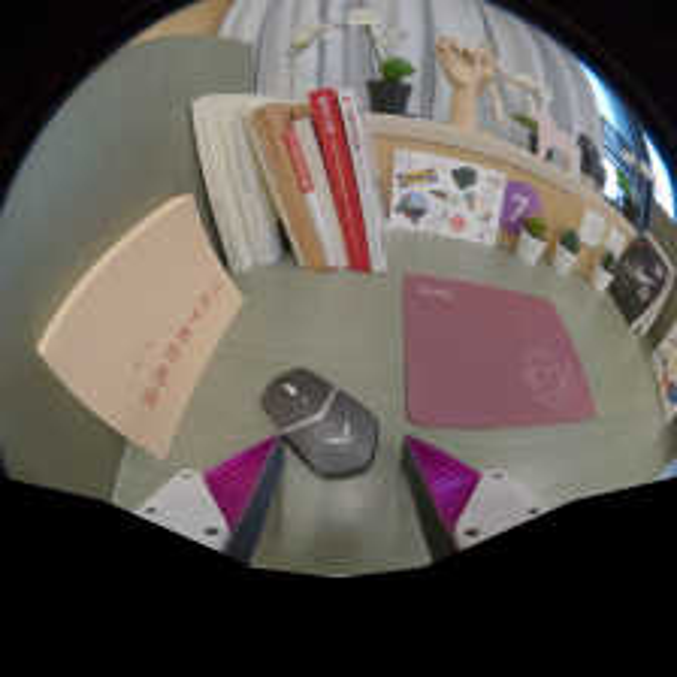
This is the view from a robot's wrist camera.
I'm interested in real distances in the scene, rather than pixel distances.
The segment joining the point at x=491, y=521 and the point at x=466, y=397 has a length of 18 cm.
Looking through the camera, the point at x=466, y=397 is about 22 cm away.
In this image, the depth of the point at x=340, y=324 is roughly 29 cm.
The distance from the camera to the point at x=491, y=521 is 6 cm.
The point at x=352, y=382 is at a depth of 24 cm.
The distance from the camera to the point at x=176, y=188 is 22 cm.
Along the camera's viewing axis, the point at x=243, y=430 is 21 cm out.
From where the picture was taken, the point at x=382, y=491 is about 17 cm away.
